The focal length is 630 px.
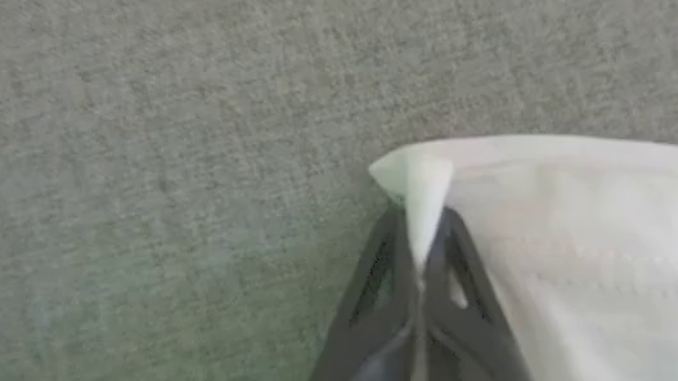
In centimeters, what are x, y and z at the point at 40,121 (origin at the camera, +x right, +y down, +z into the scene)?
(-4.7, -1.1, 10.4)

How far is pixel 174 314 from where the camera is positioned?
3.90 inches

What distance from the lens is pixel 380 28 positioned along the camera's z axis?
0.10m

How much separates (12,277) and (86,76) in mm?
34

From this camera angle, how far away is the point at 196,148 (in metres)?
0.10

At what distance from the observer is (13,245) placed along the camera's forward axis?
0.334 ft

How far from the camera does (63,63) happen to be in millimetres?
105

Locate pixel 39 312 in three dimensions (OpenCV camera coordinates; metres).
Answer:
(-0.046, 0.019, 0.100)

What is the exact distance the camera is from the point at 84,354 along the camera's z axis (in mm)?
99

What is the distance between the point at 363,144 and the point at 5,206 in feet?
0.19

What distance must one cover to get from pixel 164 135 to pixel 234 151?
0.01 m

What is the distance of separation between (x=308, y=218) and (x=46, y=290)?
0.04m

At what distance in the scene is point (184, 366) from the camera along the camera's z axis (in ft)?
0.32

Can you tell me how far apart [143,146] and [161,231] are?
14 millimetres

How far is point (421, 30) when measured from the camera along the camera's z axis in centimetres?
10.1

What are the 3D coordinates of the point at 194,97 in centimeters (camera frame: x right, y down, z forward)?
(-2.3, -1.5, 10.3)

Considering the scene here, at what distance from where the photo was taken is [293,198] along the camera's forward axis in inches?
3.97
